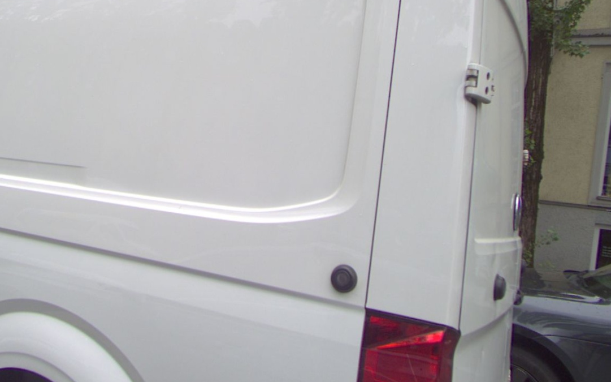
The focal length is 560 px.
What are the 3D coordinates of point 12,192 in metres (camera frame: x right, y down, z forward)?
(-1.03, 0.01, 1.83)

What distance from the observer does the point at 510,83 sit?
1.39 meters

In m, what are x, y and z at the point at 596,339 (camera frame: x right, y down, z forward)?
(1.72, 0.86, 3.66)

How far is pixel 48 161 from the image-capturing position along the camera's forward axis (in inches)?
68.2

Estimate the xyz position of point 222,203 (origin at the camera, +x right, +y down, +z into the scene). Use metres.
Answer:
(-0.23, 0.03, 1.56)

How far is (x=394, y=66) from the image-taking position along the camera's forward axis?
1427 mm

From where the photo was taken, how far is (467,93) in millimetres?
1369

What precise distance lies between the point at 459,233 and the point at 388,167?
0.72ft

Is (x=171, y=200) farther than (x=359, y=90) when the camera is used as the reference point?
Yes

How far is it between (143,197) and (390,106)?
78 centimetres

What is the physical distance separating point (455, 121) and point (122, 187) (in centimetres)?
85

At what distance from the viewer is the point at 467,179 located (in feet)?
4.11

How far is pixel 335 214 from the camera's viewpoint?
4.69ft

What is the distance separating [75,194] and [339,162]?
981 mm

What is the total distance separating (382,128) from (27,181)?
4.02 feet

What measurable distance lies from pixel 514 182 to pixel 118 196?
3.64 feet

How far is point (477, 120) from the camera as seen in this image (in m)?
1.31

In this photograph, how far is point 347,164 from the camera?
1228 mm

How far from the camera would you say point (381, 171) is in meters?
1.23
